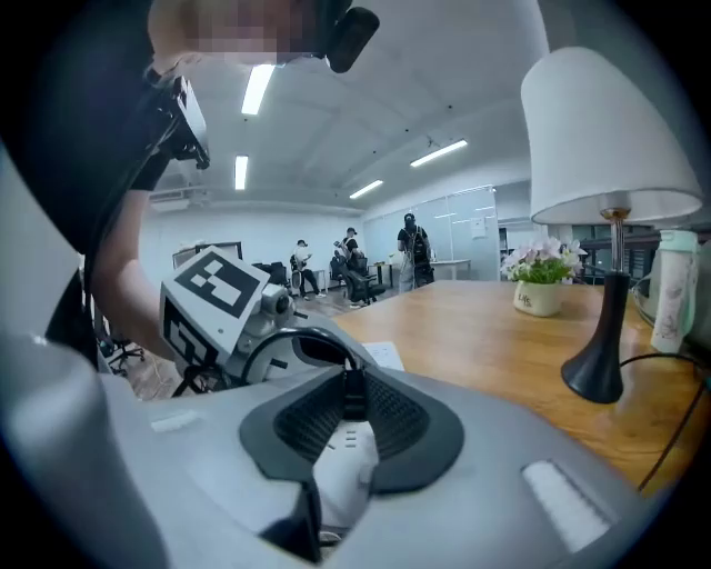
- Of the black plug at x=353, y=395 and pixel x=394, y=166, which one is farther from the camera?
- It would be pixel x=394, y=166.
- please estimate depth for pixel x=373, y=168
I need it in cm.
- The depth is 415 cm.
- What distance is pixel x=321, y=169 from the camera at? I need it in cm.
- That's 408 cm.
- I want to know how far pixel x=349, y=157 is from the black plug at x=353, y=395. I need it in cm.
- roughly 490 cm
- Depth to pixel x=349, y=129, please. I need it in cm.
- About 275 cm.
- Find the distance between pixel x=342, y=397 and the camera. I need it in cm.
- Estimated at 10 cm.
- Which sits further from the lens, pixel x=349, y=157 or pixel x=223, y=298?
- That would be pixel x=349, y=157.
